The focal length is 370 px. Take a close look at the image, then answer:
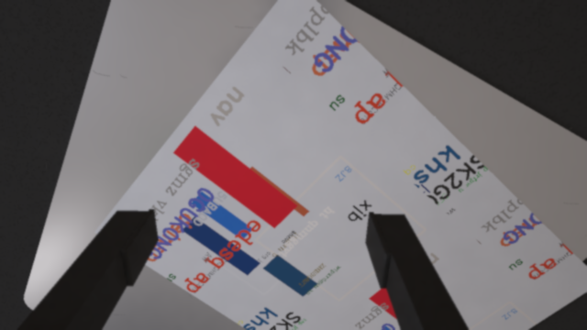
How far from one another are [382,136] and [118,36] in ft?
0.533

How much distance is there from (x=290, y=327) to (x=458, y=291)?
130 millimetres

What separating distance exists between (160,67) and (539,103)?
0.732 feet

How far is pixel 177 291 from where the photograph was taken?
0.918ft

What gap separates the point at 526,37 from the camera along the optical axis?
207mm

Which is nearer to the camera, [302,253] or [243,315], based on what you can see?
[302,253]

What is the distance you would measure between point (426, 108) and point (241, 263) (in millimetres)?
163

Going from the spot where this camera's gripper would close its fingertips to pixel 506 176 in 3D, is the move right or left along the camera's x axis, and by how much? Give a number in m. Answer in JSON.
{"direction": "right", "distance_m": 0.146}

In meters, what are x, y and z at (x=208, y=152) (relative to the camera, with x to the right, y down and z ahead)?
(-0.053, -0.008, 0.235)

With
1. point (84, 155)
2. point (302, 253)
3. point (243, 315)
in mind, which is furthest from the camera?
point (243, 315)

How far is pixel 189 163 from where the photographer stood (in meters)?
0.238

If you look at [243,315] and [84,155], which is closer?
[84,155]

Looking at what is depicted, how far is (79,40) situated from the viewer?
211 millimetres

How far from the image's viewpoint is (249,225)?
0.837 ft

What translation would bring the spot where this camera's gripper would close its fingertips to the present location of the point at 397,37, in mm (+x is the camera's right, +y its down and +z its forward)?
(68, -91, 82)

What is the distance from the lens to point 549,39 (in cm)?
20.7

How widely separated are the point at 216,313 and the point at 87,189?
0.132 meters

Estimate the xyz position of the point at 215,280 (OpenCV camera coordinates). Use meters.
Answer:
(-0.057, 0.085, 0.274)

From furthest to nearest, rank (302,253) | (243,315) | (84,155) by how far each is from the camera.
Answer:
(243,315) > (302,253) > (84,155)

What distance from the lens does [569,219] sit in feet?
0.821

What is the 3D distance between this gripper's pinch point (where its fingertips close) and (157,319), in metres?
0.217

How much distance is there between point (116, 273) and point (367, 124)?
165 mm

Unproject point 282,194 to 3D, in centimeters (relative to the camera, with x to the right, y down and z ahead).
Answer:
(-0.7, 2.0, 24.6)

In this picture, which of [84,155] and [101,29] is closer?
[101,29]

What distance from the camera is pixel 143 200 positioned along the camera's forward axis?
0.249 metres

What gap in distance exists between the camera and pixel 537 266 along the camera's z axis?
266mm

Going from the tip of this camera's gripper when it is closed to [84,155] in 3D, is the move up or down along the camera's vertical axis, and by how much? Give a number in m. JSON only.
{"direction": "up", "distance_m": 0.026}
